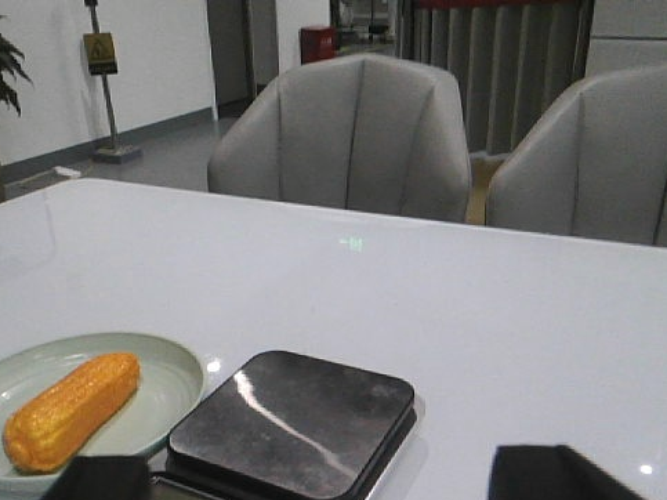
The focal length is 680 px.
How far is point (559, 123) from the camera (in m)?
1.073
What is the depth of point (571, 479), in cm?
9.8
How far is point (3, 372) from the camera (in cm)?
56.9
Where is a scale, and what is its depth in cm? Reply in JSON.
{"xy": [264, 477], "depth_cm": 41.0}
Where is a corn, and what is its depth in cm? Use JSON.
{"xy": [50, 428], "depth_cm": 46.3}
